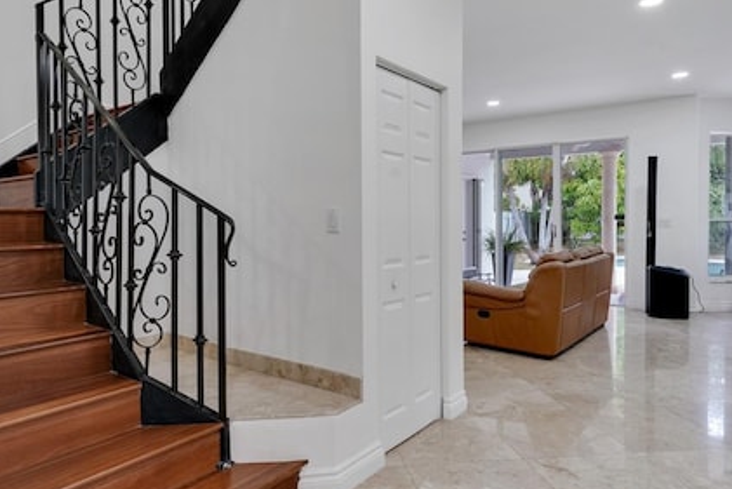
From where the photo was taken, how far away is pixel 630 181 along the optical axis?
728cm

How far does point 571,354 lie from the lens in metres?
5.00

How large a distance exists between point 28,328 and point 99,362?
33 centimetres

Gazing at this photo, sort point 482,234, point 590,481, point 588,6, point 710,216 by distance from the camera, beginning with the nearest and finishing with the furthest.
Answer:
1. point 590,481
2. point 588,6
3. point 710,216
4. point 482,234

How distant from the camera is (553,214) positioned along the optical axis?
26.5ft

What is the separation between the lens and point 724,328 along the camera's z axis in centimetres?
615

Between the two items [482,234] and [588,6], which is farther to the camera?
[482,234]

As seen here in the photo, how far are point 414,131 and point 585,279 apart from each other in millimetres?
2963

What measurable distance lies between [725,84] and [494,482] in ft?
19.0

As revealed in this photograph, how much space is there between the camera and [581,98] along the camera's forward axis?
695 cm

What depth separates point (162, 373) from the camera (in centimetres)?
298

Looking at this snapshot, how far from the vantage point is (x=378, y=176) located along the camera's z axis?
103 inches

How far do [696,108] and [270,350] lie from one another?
635cm

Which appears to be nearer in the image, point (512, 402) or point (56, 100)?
point (56, 100)

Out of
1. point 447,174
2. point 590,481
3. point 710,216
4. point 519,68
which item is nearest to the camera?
point 590,481

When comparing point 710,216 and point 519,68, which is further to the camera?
point 710,216

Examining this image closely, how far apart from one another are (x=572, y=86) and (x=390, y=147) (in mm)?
4393

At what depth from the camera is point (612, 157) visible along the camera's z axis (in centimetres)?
765

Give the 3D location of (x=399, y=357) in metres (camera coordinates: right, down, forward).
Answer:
(0.16, 0.58, 2.89)

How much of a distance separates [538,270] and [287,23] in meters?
3.06

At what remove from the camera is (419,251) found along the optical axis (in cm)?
304

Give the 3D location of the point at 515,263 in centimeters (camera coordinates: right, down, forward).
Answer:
(231, 28, 874)

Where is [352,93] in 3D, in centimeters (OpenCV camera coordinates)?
(-7, -70, 247)
